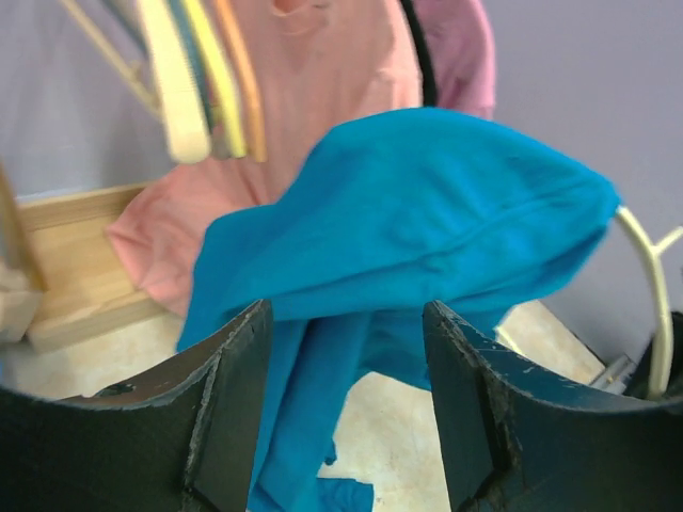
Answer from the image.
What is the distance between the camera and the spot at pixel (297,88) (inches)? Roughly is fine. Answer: 19 inches
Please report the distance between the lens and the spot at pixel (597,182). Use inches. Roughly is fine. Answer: 9 inches
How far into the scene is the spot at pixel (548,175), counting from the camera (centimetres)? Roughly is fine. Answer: 23 centimetres
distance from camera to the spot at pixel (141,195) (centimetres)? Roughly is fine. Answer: 70 centimetres
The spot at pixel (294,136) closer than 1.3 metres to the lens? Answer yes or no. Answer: yes
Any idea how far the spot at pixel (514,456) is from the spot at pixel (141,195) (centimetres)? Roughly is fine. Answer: 75 centimetres
